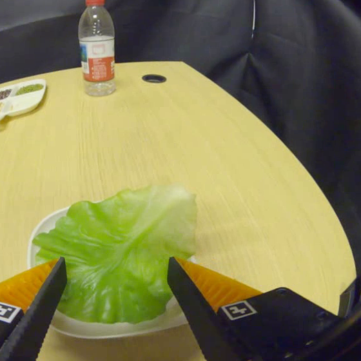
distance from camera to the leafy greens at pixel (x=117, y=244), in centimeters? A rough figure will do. It's about 15 cm away.
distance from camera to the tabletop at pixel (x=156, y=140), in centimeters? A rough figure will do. It's about 29 cm away.
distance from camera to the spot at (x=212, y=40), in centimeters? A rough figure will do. It's about 63 cm away.
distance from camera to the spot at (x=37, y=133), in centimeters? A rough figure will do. It's about 26 cm away.
